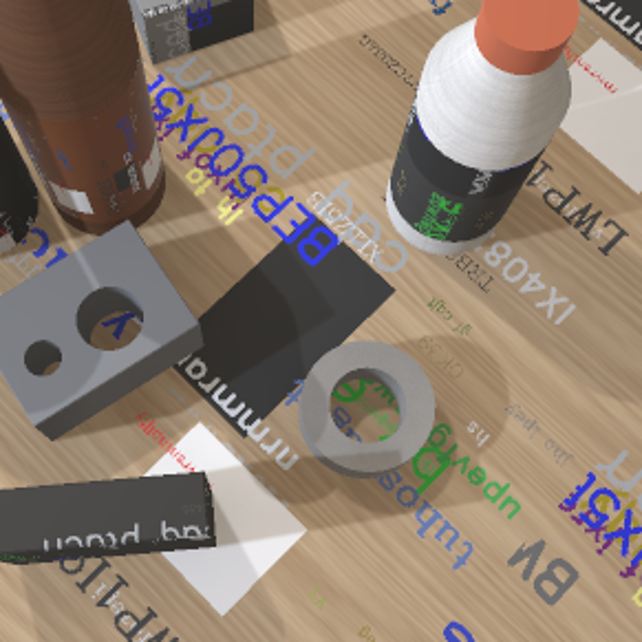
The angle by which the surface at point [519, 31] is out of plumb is 90°.
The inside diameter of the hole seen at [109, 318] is 2.7 centimeters.
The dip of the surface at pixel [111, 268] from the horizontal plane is 0°.
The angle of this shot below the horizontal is 72°.
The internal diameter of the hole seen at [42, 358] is 1.5 centimeters.
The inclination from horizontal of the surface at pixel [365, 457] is 1°.
